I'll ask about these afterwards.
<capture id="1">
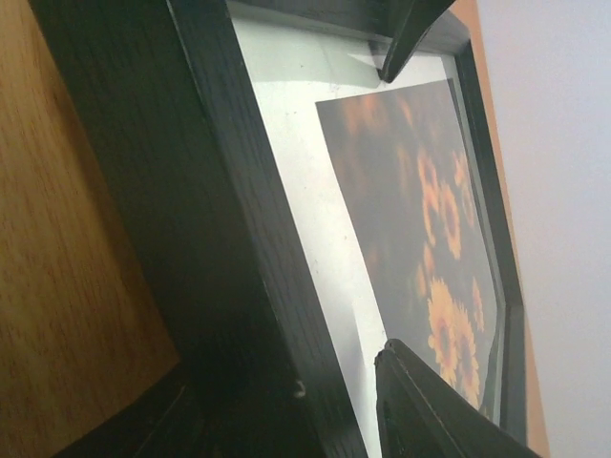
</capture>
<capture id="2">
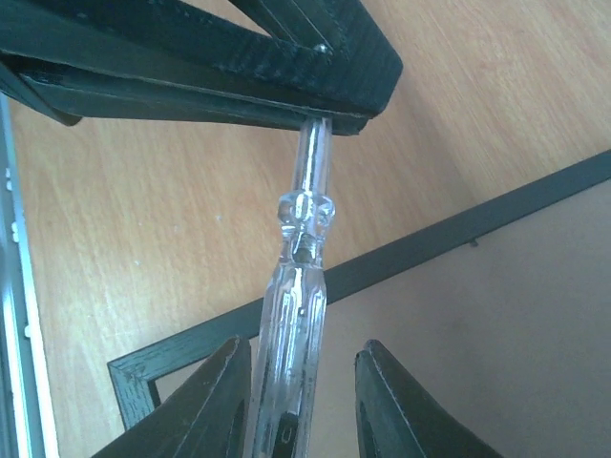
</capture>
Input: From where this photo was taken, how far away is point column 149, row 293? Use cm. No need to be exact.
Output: 24 centimeters
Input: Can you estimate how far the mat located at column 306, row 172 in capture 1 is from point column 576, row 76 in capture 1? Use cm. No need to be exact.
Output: 58 centimeters
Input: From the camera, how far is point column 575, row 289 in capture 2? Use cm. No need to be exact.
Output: 24 centimeters
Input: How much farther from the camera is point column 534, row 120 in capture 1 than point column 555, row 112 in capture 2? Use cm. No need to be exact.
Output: 26 centimeters
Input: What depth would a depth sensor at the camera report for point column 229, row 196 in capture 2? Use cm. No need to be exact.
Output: 27 centimeters
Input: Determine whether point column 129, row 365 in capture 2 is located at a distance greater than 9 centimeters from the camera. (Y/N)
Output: Y
